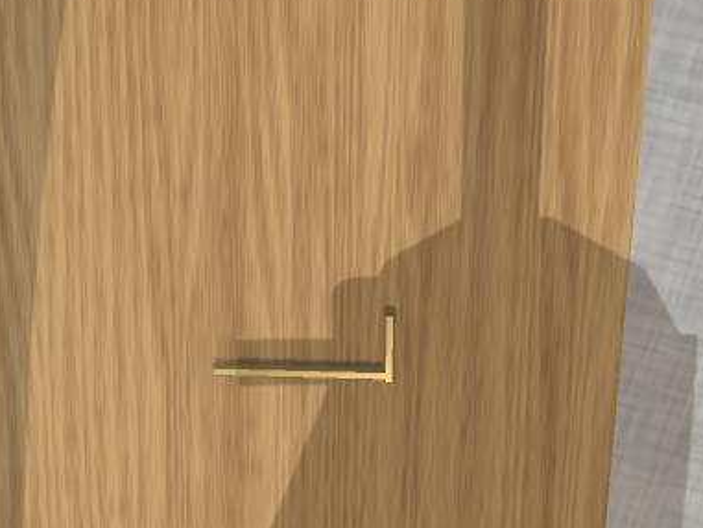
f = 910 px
<question>What is the distance between the camera and the hex key at (325, 372)?</question>
<answer>29.0 centimetres</answer>
<question>Pixel (639, 396) — depth?</question>
<answer>28.8 centimetres</answer>
<question>Estimate depth: pixel (556, 161).</question>
<answer>27.1 centimetres</answer>
<question>What's the camera's distance to pixel (371, 503)?</question>
<answer>30.3 centimetres</answer>
<question>Depth estimate for pixel (130, 477), please.</question>
<answer>30.8 centimetres</answer>
<question>the depth at pixel (231, 309)?</question>
<answer>29.1 centimetres</answer>
